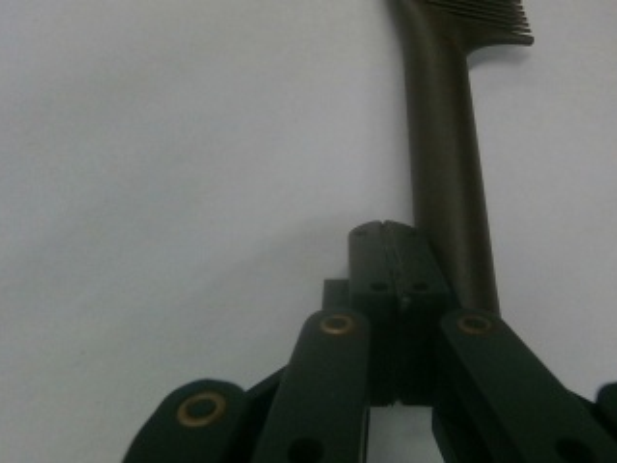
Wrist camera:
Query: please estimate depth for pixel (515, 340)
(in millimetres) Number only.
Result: 64
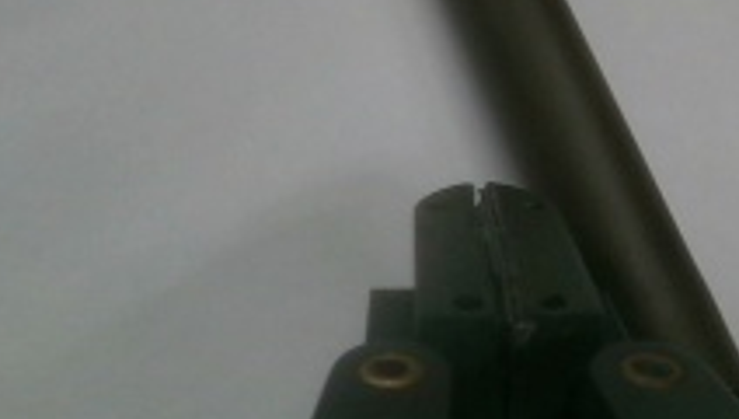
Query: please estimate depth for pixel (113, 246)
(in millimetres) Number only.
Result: 118
